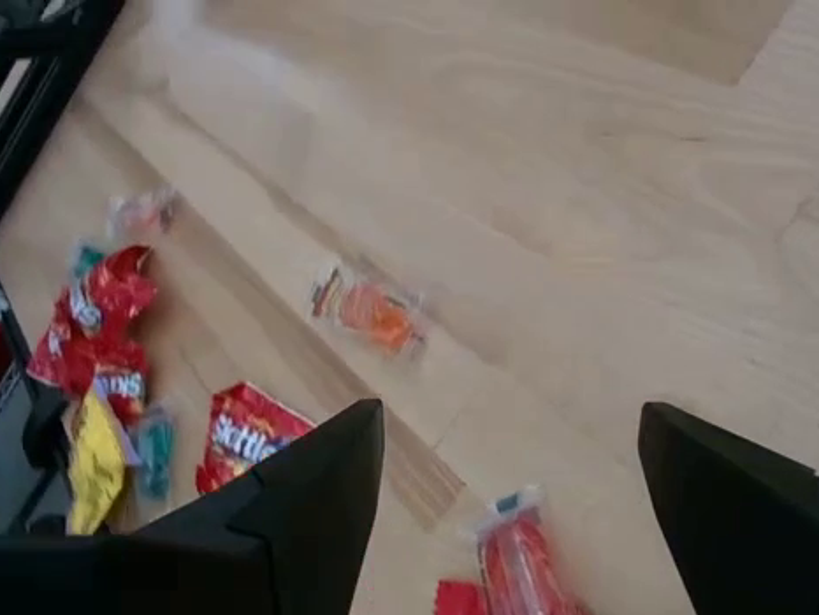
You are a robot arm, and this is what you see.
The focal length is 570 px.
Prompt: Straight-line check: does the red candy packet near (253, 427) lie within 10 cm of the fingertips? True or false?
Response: false

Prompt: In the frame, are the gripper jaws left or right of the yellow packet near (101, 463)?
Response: right

